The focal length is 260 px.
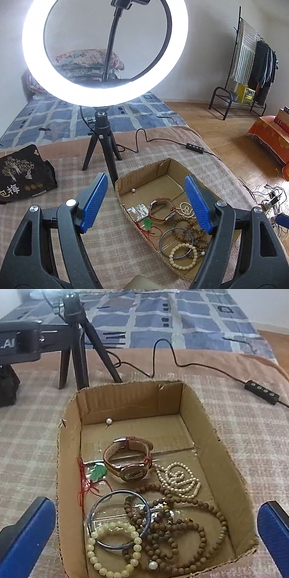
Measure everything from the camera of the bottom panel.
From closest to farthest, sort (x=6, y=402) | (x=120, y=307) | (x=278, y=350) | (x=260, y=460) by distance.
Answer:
(x=260, y=460) < (x=6, y=402) < (x=120, y=307) < (x=278, y=350)

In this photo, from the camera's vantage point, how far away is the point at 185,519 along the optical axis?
263 millimetres

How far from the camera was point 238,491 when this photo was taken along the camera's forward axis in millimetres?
242

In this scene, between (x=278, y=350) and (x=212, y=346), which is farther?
(x=278, y=350)

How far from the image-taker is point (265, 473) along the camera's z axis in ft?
1.027

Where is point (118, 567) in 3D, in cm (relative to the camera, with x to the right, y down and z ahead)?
(-2.7, 13.5, 23.1)

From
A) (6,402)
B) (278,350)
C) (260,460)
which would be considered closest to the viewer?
(260,460)

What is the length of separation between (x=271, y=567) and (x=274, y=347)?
1448mm

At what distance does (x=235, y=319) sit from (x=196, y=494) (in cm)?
74.0

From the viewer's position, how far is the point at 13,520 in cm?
27.2

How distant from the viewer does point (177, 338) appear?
0.643 meters

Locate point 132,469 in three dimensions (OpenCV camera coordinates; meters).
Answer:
(-0.013, 0.042, 0.297)

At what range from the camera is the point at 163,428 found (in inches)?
14.78

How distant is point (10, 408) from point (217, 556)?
41.0cm

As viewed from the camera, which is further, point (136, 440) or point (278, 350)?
point (278, 350)

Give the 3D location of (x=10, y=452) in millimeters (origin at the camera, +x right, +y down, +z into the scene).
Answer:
(-203, 30, 350)

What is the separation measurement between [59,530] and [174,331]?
0.632m

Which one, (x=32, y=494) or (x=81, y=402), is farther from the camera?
(x=81, y=402)

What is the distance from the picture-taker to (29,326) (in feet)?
0.326

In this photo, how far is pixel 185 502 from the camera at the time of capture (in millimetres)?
277

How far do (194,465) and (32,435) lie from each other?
0.818 feet

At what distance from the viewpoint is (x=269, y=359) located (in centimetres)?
57.8

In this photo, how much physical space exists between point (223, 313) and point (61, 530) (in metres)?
0.897
